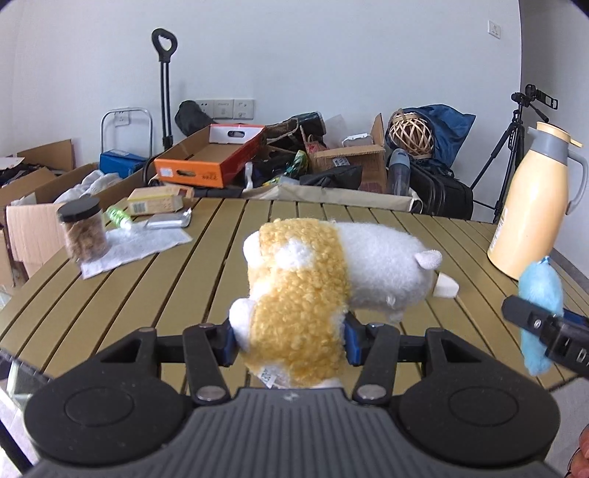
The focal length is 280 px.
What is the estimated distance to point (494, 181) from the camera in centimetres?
112.2

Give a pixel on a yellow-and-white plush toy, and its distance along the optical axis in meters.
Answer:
[313,286], 0.122 meters

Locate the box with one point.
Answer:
(209,162)

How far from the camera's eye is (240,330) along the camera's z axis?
0.109 meters

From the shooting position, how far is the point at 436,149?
3.105ft

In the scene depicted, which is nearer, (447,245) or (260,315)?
(260,315)

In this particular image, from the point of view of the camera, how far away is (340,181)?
69.5 cm

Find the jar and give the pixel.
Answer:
[83,231]

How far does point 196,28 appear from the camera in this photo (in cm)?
85.1

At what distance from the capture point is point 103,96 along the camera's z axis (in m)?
0.941

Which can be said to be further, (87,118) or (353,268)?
(87,118)

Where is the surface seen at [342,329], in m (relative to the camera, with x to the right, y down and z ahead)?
(0.022, 0.037, 0.115)

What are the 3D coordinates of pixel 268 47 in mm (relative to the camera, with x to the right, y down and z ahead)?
(-102, -819, 918)

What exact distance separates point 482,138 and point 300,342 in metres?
1.459

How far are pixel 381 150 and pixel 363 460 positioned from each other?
0.772 m

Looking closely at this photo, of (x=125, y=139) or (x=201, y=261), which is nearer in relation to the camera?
(x=201, y=261)

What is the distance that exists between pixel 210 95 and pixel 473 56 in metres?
1.276

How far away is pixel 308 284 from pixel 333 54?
3.804 feet

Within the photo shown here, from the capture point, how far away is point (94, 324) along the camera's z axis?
0.266m

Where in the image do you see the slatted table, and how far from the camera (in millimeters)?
(183, 279), 369 millimeters

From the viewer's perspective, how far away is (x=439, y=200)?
659 millimetres
